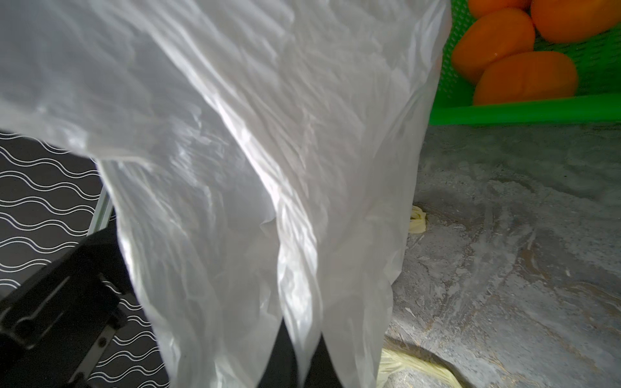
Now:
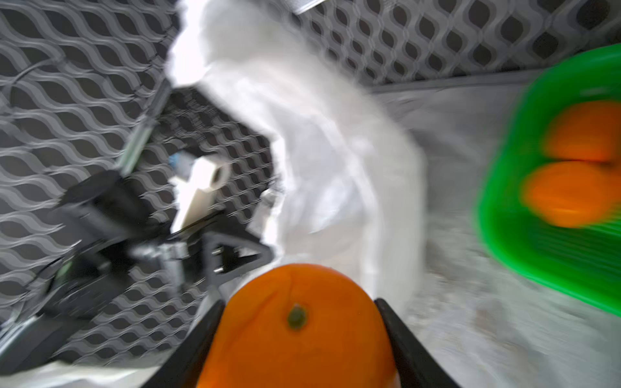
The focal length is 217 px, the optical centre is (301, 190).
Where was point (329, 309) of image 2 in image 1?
moved
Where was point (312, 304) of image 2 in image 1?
moved
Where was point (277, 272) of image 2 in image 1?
moved
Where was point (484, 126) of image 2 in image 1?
hidden
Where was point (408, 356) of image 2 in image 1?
on the gripper
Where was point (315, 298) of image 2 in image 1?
moved
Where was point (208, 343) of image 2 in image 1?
on the gripper
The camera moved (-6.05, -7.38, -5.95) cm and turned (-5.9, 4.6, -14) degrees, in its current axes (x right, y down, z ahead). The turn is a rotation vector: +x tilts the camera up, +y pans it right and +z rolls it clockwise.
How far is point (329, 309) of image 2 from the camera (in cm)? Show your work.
Same point in image 1: it moved, so can't triangulate
Estimated depth ≈ 7.3 cm
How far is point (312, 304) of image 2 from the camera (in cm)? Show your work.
Same point in image 1: it moved, so can't triangulate
Estimated depth ≈ 7.5 cm
